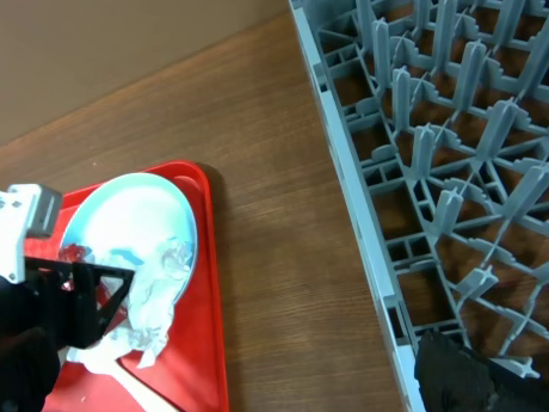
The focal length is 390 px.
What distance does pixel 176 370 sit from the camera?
367 mm

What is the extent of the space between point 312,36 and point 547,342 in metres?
0.291

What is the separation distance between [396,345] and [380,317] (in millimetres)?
61

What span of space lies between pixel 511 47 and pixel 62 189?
1.742ft

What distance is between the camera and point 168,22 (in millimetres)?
455

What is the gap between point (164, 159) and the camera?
463 millimetres

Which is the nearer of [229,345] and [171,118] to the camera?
[229,345]

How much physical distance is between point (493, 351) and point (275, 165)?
0.248 metres

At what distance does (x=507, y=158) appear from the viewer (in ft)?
1.114

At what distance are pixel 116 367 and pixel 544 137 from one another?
0.439 meters

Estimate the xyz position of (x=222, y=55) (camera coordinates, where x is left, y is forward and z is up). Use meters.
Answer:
(0.067, 0.491, 0.193)

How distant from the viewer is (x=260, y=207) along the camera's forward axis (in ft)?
1.322

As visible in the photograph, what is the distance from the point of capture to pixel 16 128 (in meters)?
0.546

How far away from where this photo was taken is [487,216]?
0.324 metres

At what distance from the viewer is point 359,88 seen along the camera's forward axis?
16.15 inches

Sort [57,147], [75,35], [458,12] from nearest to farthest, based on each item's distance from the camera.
[458,12] < [75,35] < [57,147]

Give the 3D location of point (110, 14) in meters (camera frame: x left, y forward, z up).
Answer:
(0.189, 0.427, 0.220)

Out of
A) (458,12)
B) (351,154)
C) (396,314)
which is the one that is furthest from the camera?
(458,12)

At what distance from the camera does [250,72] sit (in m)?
0.469

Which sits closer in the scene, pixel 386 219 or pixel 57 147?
pixel 386 219

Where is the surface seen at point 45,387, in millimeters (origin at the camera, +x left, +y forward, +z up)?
(54, 86, -43)

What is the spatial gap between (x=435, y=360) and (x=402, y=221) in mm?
271

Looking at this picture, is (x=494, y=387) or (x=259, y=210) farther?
(x=259, y=210)
